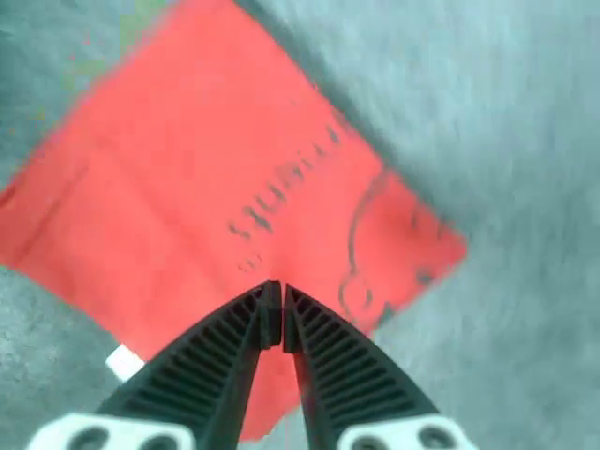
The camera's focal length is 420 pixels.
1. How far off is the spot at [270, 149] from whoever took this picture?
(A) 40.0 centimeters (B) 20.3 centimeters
(B) 20.3 centimeters
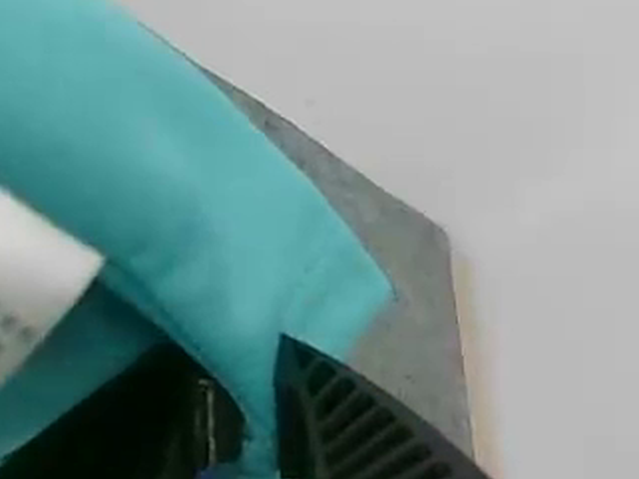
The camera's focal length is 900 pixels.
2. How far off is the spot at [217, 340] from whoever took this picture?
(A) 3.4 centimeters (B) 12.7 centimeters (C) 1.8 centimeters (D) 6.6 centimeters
(B) 12.7 centimeters
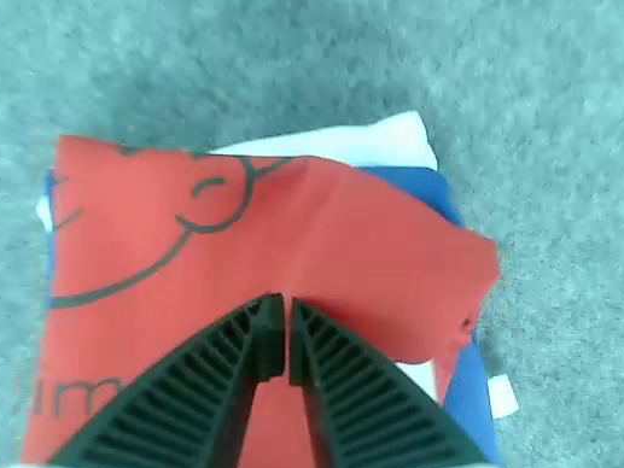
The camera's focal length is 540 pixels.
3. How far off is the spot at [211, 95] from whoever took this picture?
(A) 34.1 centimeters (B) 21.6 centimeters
(B) 21.6 centimeters
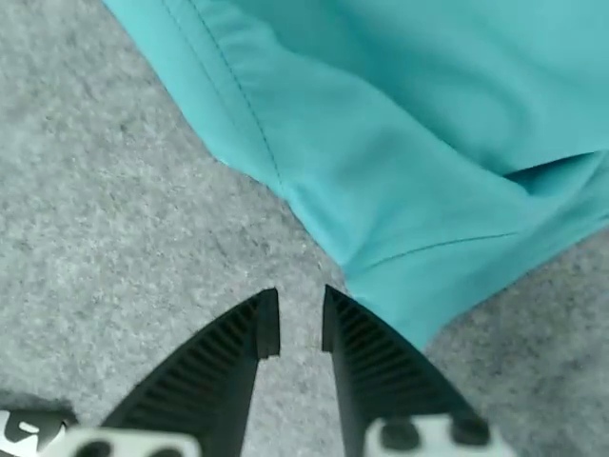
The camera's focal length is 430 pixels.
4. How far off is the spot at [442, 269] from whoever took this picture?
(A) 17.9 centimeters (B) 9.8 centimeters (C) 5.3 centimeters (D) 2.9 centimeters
(A) 17.9 centimeters
